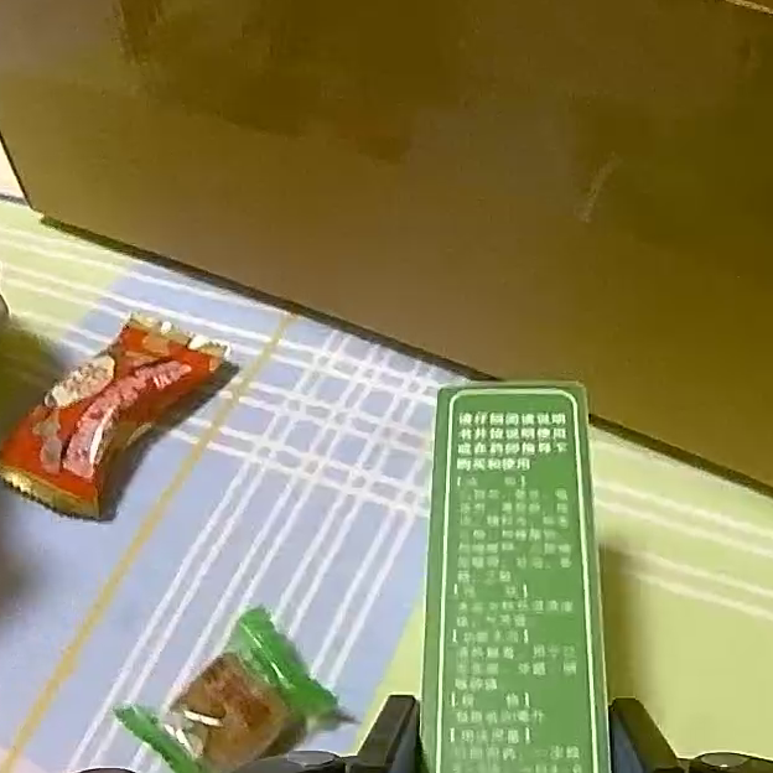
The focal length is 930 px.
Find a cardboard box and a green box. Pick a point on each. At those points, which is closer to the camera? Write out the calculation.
Cardboard box: pixel (580, 187), depth ~ 18.7 cm
Green box: pixel (514, 670), depth ~ 13.6 cm
Depths: 13.6 < 18.7
Closer to the camera: green box
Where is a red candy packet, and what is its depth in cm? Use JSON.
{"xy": [109, 416], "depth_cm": 23.5}
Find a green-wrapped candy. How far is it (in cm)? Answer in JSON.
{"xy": [233, 707], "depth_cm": 19.1}
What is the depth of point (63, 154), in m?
0.264
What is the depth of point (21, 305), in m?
0.284
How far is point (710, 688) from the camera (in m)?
0.211
